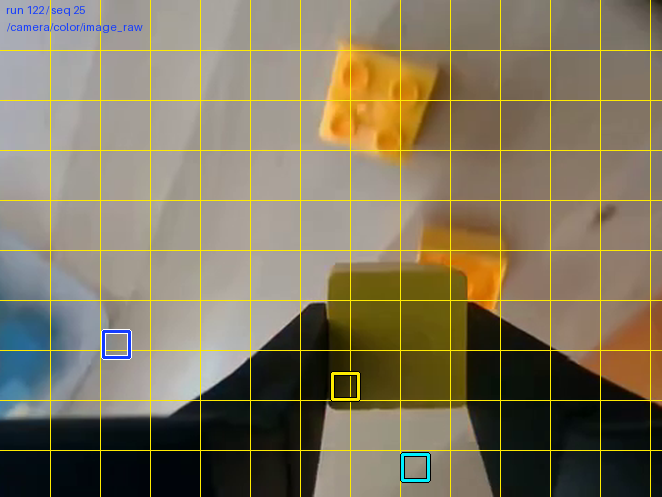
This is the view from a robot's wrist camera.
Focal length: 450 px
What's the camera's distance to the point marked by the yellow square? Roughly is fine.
Depth: 4 inches.
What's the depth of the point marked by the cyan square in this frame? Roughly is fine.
Its depth is about 10 inches.
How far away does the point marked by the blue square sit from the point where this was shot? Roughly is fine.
Maybe 11 inches.
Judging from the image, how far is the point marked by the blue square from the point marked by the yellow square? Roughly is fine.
Looks like 9 inches.
